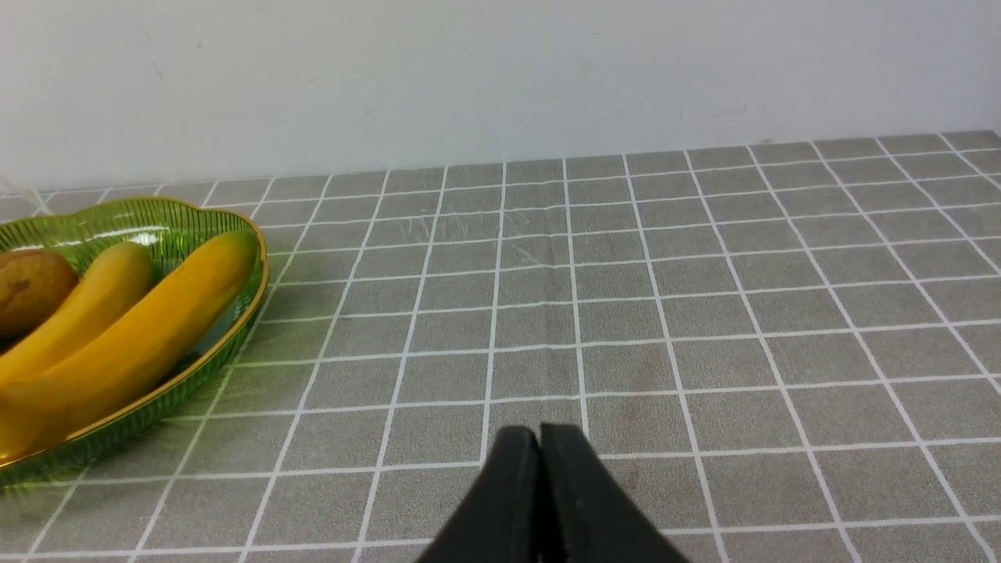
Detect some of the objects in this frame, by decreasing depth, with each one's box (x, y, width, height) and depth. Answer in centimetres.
1. green bowl: [0, 197, 268, 290]; 45.5 cm
2. yellow banana: [0, 242, 152, 143]; 42.5 cm
3. brown potato: [0, 249, 78, 91]; 40.8 cm
4. yellow banana: [0, 231, 259, 230]; 34.9 cm

